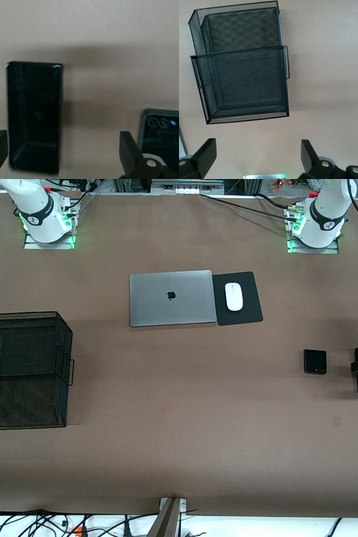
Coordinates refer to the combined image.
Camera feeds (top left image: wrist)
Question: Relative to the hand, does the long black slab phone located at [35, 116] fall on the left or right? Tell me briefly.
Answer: Going by the photo, left.

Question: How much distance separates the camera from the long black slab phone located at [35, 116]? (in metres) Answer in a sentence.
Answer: Its depth is about 0.242 meters.

